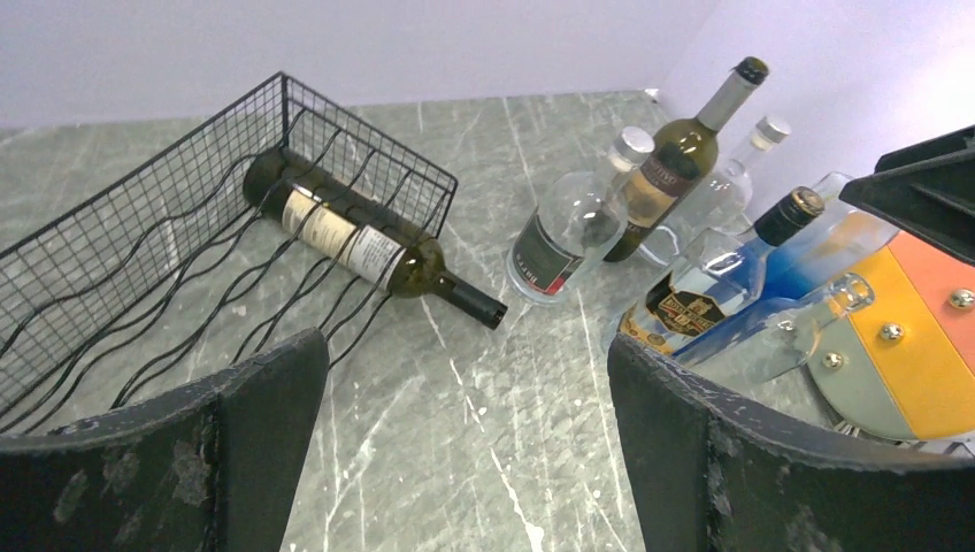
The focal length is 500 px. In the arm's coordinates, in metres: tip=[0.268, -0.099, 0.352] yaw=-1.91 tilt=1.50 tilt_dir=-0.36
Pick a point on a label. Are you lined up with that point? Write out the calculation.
Label: at (546, 263)
Where the gripper would land if it went straight down: (349, 518)
Offset right in the image: about 0.159 m
Offset up in the image: about 0.248 m
Image right, in the arm's axes = (cos(yaw), sin(yaw)) = (cos(-1.91), sin(-1.91)) = (-0.333, -0.943)
Image up, in the arm's axes = (-sin(yaw), cos(yaw)) = (0.943, -0.333)
Move = offset right * image right + offset up * image up = 0.159 * (-0.333, -0.943) + 0.248 * (0.943, -0.333) = (0.181, -0.233) m
Target = tip + move = (0.268, -0.099) + (0.181, -0.233) = (0.449, -0.332) m
Distance to move = sqrt(0.181^2 + (-0.233)^2) = 0.295 m
Lined up (within 0.02 m)? 0.295 >= 0.02, so no
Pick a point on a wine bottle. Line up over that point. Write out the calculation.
Wine bottle: at (306, 194)
Where the gripper would land if it went straight down: (349, 518)
Offset right in the image: about -0.095 m
Offset up in the image: about 0.271 m
Image right, in the arm's axes = (cos(yaw), sin(yaw)) = (cos(-1.91), sin(-1.91)) = (-0.333, -0.943)
Image up, in the arm's axes = (-sin(yaw), cos(yaw)) = (0.943, -0.333)
Move = offset right * image right + offset up * image up = -0.095 * (-0.333, -0.943) + 0.271 * (0.943, -0.333) = (0.287, -0.001) m
Target = tip + move = (0.268, -0.099) + (0.287, -0.001) = (0.555, -0.100) m
Distance to move = sqrt(0.287^2 + (-0.001)^2) = 0.287 m
Already lined up (within 0.02 m)? 0.287 >= 0.02, so no
